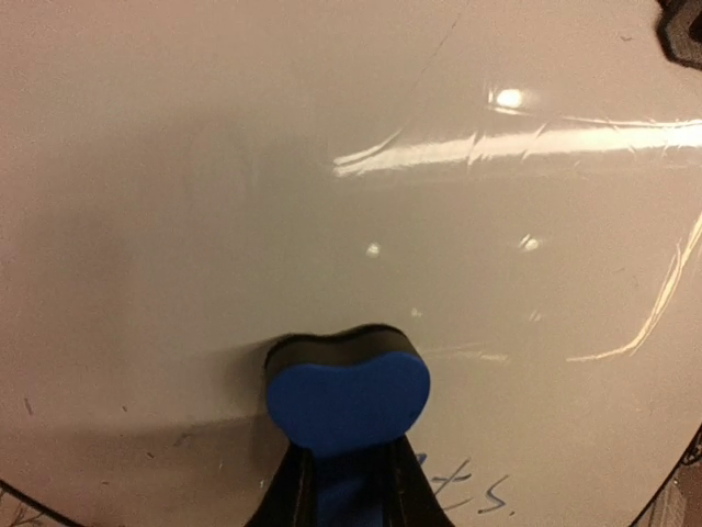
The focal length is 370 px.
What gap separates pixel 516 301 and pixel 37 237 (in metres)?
0.140

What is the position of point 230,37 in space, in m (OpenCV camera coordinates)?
(-0.029, -0.054, 0.078)

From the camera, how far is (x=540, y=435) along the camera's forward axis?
11.5 cm

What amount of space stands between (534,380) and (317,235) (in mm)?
84

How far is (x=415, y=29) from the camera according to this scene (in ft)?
0.272

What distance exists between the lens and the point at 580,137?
9.4cm

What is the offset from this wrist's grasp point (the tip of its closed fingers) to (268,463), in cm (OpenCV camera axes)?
(-2.5, 1.2, 0.9)

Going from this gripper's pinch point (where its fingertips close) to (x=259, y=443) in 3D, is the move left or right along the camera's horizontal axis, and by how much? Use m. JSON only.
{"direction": "left", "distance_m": 0.027}

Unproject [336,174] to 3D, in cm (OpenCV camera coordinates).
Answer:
(-0.3, -2.0, 8.8)

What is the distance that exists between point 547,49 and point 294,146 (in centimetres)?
8.0

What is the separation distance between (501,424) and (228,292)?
0.316ft

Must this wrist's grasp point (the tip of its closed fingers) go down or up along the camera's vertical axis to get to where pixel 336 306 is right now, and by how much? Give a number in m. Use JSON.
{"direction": "up", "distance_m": 0.040}

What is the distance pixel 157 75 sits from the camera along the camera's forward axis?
0.256 ft

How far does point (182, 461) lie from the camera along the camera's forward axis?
3.89 inches

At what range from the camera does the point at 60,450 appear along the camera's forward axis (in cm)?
9.4

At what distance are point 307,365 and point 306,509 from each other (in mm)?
30

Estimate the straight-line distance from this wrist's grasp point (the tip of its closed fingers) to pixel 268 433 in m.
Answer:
0.024

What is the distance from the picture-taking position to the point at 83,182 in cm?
8.1

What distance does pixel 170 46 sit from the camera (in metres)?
0.077

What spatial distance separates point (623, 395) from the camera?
119mm

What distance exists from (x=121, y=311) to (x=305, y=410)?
0.186 feet

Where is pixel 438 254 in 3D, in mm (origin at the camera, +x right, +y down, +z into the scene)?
(23, -1, 95)

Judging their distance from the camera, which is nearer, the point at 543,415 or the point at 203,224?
the point at 203,224

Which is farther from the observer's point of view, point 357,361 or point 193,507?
point 193,507

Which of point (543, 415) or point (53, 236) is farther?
point (543, 415)
